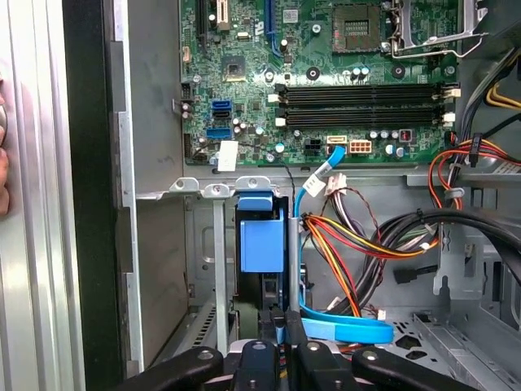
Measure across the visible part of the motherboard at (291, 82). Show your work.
True size ~ 23.6 cm
Opposite edges: (181, 82), (455, 82)
Apparent size = 455 - 181 = 274 px
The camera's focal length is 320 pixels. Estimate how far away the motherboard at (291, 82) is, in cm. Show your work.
Depth = focal length * true size / apparent size = 320 * 23.6 / 274 = 27.6 cm
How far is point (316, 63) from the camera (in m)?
0.284
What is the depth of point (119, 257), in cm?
15.1
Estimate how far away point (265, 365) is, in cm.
9.8
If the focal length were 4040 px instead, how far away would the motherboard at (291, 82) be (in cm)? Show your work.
Depth = focal length * true size / apparent size = 4040 * 23.6 / 274 = 348.0 cm
